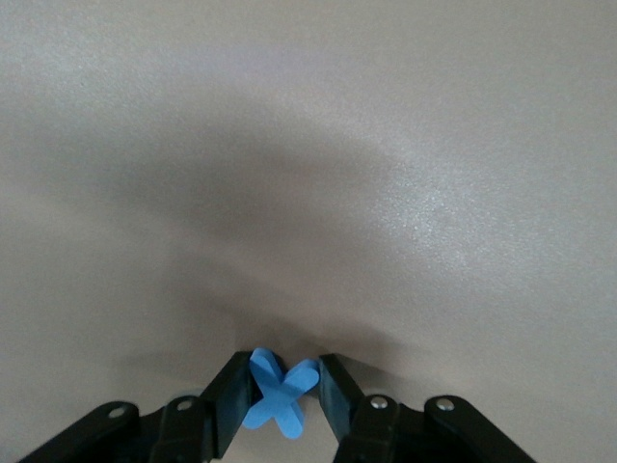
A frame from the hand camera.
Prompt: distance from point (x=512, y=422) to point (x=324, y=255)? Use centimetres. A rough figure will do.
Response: 10

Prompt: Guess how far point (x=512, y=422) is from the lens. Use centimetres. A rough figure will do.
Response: 15

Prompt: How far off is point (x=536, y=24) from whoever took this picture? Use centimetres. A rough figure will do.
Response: 13

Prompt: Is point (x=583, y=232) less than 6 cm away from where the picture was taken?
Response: no

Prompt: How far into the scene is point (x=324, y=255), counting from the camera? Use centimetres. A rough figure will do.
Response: 14

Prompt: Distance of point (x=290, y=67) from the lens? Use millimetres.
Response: 132

